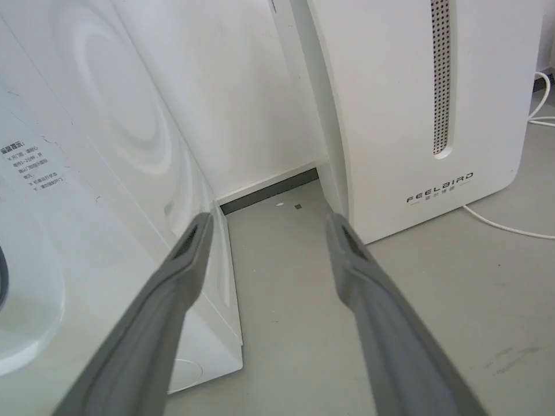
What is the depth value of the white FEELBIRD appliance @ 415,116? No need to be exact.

about 46 centimeters

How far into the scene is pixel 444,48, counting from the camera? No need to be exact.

about 41 centimeters

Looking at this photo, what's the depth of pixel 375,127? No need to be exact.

about 46 centimeters

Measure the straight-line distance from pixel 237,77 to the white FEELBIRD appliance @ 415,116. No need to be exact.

about 45 centimeters

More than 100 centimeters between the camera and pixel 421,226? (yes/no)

no

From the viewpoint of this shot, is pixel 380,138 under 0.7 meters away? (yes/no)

yes

